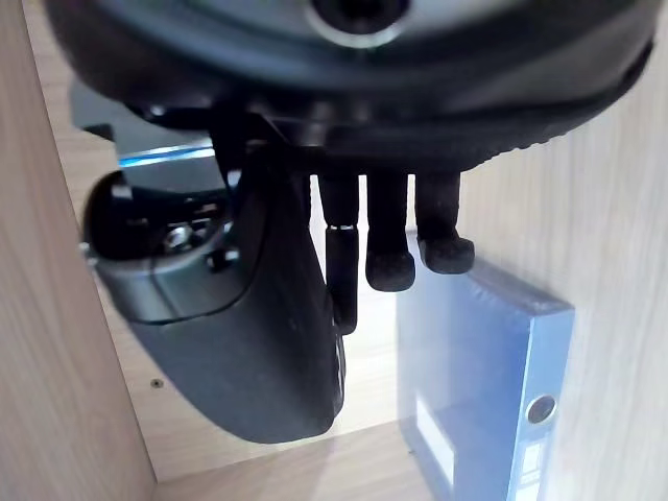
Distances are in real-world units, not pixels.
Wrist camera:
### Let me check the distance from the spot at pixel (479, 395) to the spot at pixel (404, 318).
about 14.7 cm

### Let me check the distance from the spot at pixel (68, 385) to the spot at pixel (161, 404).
about 14.0 cm

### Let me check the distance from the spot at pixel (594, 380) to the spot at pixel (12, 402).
about 39.1 cm

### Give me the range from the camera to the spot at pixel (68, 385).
about 26.7 cm

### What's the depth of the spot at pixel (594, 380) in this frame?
about 21.2 cm

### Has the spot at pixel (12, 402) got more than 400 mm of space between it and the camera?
no

